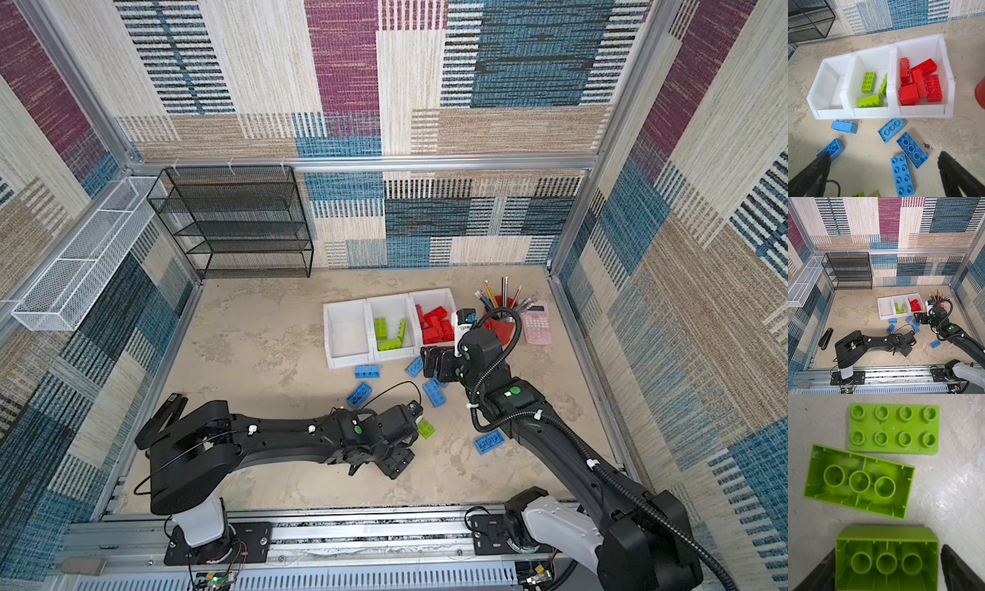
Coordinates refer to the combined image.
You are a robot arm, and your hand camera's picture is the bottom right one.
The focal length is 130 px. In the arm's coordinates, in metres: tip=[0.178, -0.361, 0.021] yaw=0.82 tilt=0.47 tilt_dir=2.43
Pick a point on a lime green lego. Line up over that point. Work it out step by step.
Lime green lego: at (886, 565)
Going straight down, the gripper lands at: (890, 551)
Gap right in the image ≈ -0.002 m
Gap up in the image ≈ -0.003 m
Image right, in the arm's axes = (cos(yaw), sin(yaw)) = (cos(0.82), sin(0.82)) = (0.682, 0.731)
Image up, in the arm's axes = (-sin(yaw), cos(yaw)) = (-0.731, 0.682)
Move = gap right × image right + gap up × image up = -0.002 × (0.682, 0.731) + (-0.003) × (-0.731, 0.682) = (0.001, -0.004) m
Target = tip + move = (0.178, -0.361) + (0.001, -0.004) = (0.179, -0.365) m
Length of the move = √(0.001² + (-0.004)²) = 0.004 m
Lined up already (within 0.02 m)? 0.004 < 0.02, so yes
